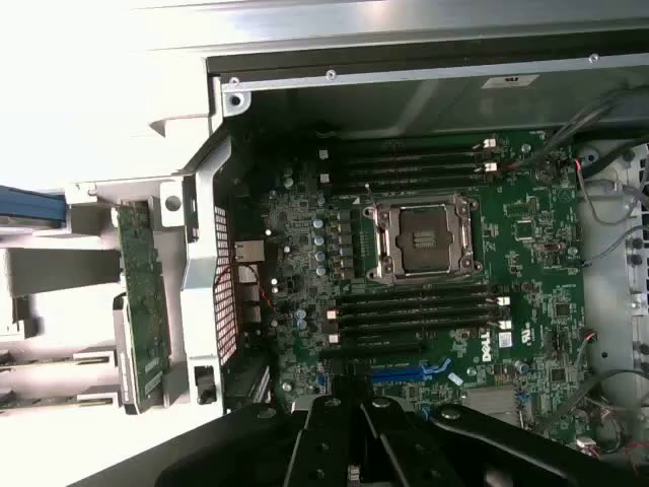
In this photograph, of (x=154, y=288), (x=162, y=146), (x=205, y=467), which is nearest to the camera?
(x=205, y=467)

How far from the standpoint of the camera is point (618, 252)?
0.363 meters

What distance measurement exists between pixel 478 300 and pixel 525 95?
0.559ft

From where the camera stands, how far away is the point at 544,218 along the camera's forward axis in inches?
14.01

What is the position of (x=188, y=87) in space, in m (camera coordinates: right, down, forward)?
(-0.069, -0.082, 0.202)

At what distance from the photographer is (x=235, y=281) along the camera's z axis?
1.059 ft

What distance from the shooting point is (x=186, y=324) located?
20.3 centimetres

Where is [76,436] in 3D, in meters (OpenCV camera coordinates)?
(-0.229, 0.175, 0.366)

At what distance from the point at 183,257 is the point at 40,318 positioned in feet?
0.458

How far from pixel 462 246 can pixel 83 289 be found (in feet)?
1.126

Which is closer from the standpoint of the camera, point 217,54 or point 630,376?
point 217,54

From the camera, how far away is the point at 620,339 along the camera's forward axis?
36.4 cm

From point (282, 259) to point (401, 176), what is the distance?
128mm

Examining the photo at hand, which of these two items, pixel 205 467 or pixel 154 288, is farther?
pixel 154 288

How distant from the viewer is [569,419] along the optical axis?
0.355m

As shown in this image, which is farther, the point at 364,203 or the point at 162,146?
the point at 364,203

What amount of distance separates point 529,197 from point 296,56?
0.256m

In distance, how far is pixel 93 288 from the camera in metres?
0.361

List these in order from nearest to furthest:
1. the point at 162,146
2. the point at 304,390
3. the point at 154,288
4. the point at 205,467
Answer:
the point at 205,467
the point at 162,146
the point at 154,288
the point at 304,390

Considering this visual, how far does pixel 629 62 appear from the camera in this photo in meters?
0.210

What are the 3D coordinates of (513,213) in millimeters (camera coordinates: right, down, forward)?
(170, -31, 355)

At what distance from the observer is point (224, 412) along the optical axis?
20.7 cm

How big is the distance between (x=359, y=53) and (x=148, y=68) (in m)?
0.109
